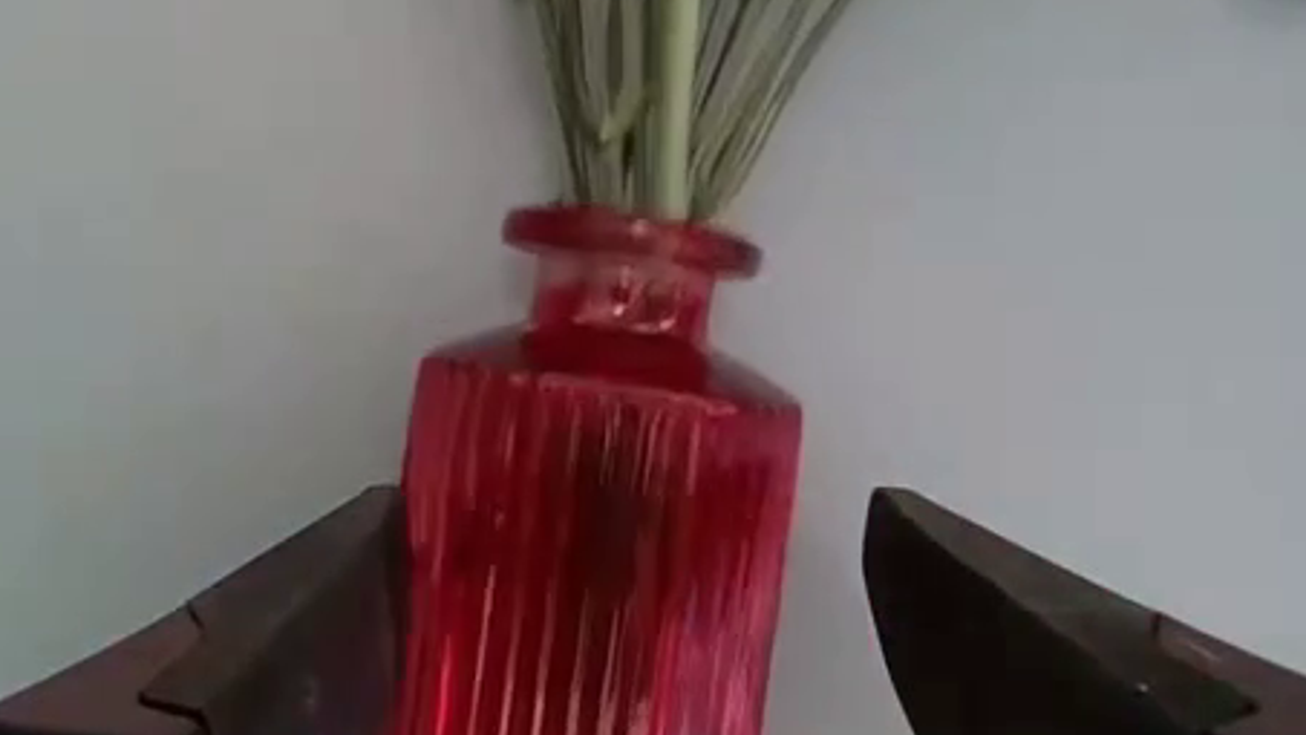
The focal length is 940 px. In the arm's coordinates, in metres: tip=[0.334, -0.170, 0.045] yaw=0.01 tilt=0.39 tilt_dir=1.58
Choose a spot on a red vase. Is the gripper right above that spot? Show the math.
Red vase: pixel (606, 442)
Spot straight below the gripper: (647, 531)
Gap right in the image: about -0.006 m
Gap up in the image: about 0.011 m
Image right, in the arm's axes = (cos(yaw), sin(yaw)) = (cos(0.01), sin(0.01)) = (1.000, 0.010)
Image up, in the arm's axes = (-sin(yaw), cos(yaw)) = (-0.010, 1.000)
Move = gap right * image right + gap up * image up = -0.006 * (1.000, 0.010) + 0.011 * (-0.010, 1.000) = (-0.006, 0.011) m
New position = tip + move = (0.334, -0.170) + (-0.006, 0.011) = (0.328, -0.159) m
Distance to move = sqrt((-0.006)^2 + 0.011^2) = 0.013 m
Lined up (within 0.02 m)? 0.013 < 0.02, so yes
